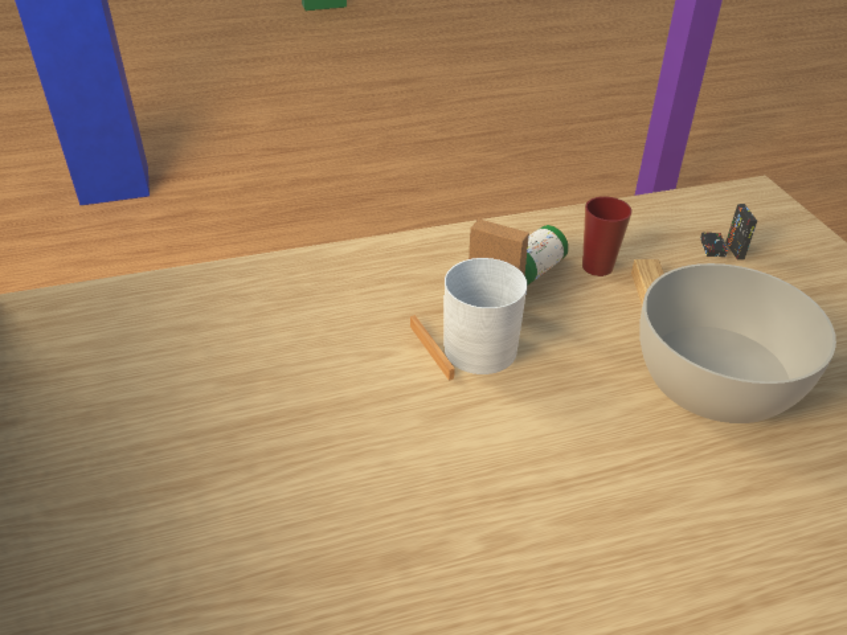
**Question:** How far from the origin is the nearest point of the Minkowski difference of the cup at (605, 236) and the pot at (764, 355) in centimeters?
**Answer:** ~12.3 cm

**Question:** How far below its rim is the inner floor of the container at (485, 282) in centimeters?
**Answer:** ~12.0 cm

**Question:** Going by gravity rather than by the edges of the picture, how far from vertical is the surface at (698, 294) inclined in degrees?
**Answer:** ~13°

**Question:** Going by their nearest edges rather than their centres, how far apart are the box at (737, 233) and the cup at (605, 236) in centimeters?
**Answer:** ~20.7 cm

